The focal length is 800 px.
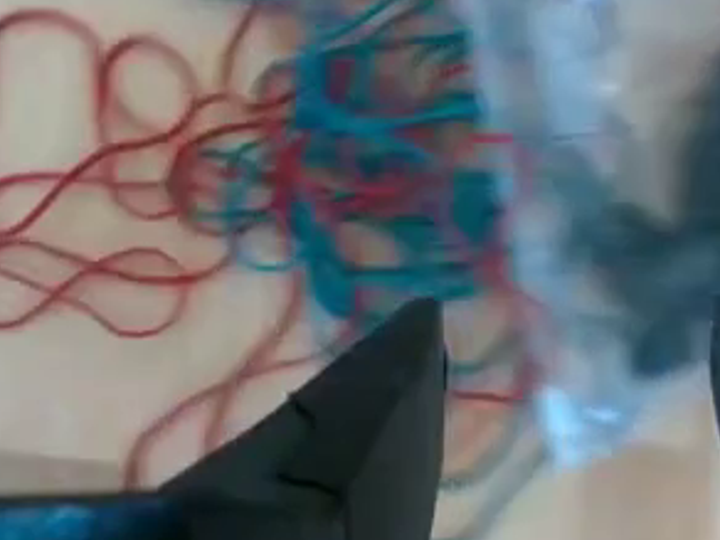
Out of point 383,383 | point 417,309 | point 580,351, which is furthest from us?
point 580,351

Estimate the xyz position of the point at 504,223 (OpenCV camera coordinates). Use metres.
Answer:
(0.048, -0.015, 0.261)

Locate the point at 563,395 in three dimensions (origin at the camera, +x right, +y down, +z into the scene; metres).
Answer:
(0.066, 0.041, 0.257)

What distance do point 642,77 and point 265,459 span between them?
9.68 inches

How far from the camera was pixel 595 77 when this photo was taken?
269 mm

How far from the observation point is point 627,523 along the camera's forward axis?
263 mm

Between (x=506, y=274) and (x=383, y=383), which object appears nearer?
(x=383, y=383)

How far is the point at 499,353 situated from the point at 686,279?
0.067 m

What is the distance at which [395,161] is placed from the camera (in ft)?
0.857

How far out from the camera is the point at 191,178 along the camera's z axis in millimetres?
264

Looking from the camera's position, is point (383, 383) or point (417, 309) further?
point (417, 309)

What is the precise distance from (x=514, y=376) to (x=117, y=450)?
12.3 cm

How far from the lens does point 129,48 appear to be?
268 millimetres

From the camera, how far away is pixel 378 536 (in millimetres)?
73

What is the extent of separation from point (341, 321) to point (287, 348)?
1.9 cm

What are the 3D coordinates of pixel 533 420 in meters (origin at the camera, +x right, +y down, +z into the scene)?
(0.058, 0.050, 0.264)

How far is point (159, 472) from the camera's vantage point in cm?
26.0

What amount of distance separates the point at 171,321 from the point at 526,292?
4.40 inches

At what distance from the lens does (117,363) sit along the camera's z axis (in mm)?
262

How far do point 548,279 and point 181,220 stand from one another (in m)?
0.119

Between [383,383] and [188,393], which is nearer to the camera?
[383,383]

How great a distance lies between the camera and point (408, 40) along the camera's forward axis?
267 mm

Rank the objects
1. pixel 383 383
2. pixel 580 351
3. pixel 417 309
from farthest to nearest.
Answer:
pixel 580 351
pixel 417 309
pixel 383 383
